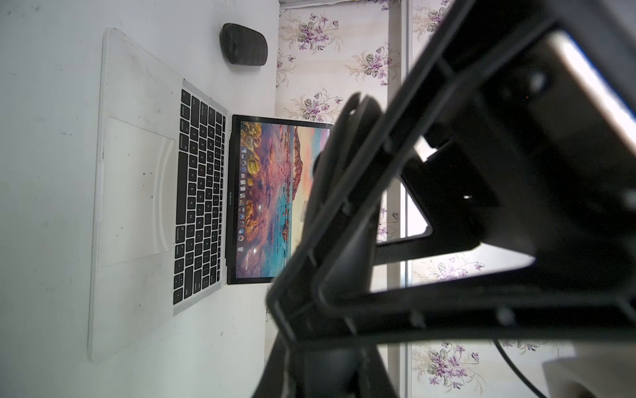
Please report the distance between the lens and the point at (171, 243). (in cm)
approximately 29.6 cm
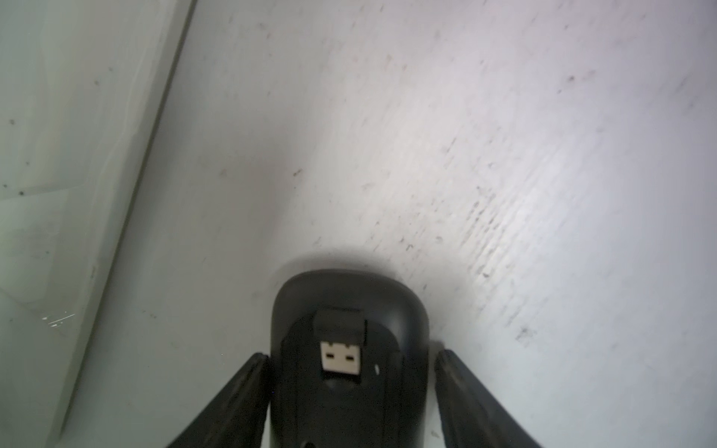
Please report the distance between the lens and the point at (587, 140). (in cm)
approximately 7.7 cm
